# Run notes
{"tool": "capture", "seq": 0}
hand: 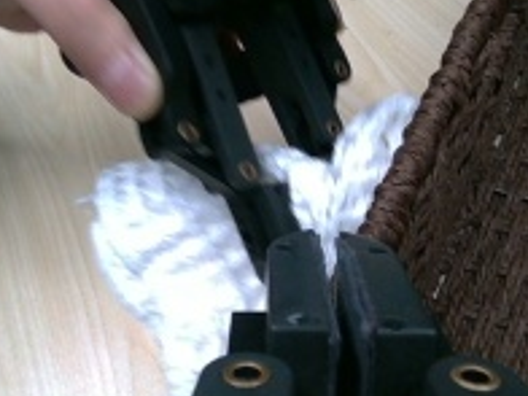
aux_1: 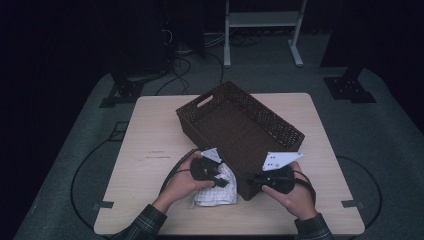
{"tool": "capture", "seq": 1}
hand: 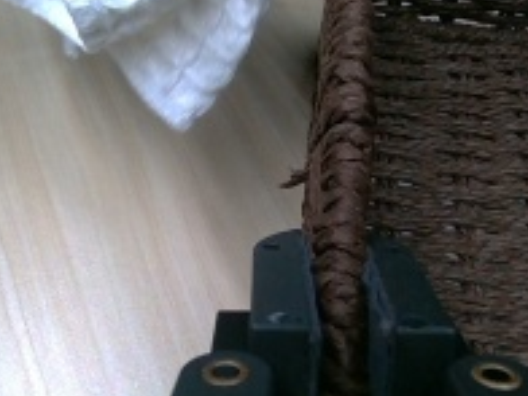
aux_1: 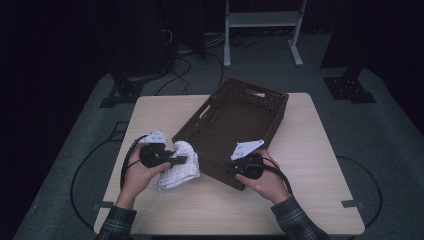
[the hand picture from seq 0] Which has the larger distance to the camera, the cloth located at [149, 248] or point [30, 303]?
point [30, 303]
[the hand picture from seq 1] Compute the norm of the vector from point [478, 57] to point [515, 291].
0.116 meters
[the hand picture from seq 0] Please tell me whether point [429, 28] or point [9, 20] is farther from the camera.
point [429, 28]
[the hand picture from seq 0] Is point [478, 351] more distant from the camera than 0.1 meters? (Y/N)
Y
